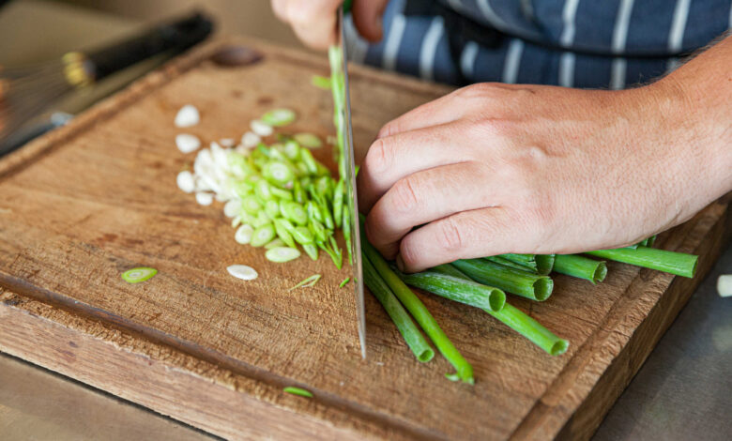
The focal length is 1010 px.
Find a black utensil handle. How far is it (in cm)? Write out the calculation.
Pixel: (148, 45)
Opposite edges: (86, 68), (211, 22)
Apparent size = √((211 - 86)² + (68 - 22)²) = 133 px
True size ≈ 10.5 cm
Distance = focal length · true size / apparent size = 1010 · 10.5 / 133 = 79.7 cm
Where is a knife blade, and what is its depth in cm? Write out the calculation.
Pixel: (348, 168)
Opposite edges: (340, 7), (365, 357)
Apparent size = √((365 - 340)² + (357 - 7)²) = 351 px
True size ≈ 18.8 cm
Distance = focal length · true size / apparent size = 1010 · 18.8 / 351 = 54.1 cm
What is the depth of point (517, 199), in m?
0.49
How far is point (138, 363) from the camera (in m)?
0.50
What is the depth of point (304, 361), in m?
0.49
